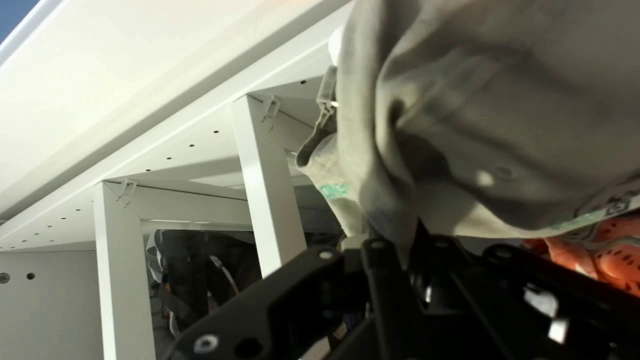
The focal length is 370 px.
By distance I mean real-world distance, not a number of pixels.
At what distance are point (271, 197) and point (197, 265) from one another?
0.250 m

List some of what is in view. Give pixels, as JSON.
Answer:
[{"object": "beige cap", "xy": [490, 105]}]

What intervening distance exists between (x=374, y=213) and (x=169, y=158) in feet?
0.877

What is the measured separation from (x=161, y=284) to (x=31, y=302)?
9.33 inches

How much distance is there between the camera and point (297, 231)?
0.893 ft

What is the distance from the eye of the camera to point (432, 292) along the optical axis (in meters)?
0.115

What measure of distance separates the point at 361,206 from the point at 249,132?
15.0 centimetres

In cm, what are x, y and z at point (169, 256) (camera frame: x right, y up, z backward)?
(-18.4, -9.0, -44.1)

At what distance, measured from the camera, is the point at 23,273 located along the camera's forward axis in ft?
1.677

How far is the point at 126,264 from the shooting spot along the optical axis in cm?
35.3

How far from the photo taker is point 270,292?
10.0cm

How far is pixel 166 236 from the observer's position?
1.458 ft

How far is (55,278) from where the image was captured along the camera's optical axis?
54.2cm

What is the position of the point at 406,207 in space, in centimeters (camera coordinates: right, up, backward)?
(3.2, -1.0, -14.0)

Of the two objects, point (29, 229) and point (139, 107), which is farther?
point (29, 229)

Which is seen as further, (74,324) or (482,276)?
(74,324)

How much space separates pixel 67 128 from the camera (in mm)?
327
